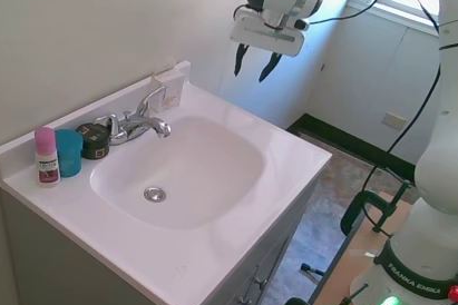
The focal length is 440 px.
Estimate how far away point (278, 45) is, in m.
1.16
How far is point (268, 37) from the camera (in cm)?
114.4
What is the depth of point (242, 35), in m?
1.14
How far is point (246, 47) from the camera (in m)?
1.17
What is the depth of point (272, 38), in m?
1.15
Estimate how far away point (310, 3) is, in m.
0.97
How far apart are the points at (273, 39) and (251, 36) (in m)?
0.06
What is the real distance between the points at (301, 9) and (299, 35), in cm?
15.8
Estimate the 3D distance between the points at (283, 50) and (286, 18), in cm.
9.9
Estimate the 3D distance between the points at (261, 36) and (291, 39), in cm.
8.1
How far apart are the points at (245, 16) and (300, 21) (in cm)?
13.6
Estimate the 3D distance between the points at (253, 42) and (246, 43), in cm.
1.7
